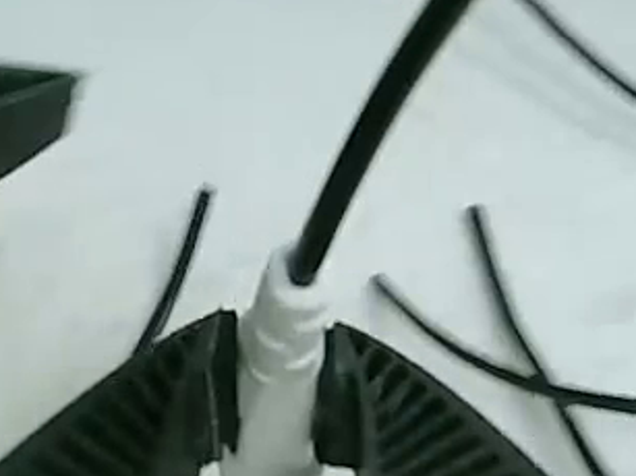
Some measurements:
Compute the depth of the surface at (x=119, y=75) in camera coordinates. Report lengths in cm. 37.6
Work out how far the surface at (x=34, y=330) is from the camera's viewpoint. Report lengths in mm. 287
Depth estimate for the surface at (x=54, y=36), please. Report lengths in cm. 39.4
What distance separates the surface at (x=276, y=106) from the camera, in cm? 36.5
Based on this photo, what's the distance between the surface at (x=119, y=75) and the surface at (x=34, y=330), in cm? 13.0
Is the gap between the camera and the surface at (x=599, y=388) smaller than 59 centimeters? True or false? true
